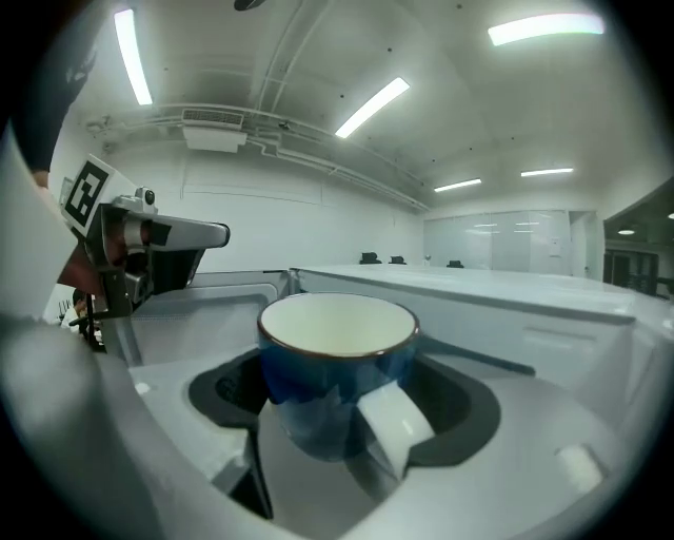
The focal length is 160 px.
| distance camera to the point at (385, 199) (m) | 4.50 |
| range to the point at (304, 219) (m) | 3.21 |
| distance to the point at (456, 198) minus distance to the point at (392, 139) (m) | 1.20 |
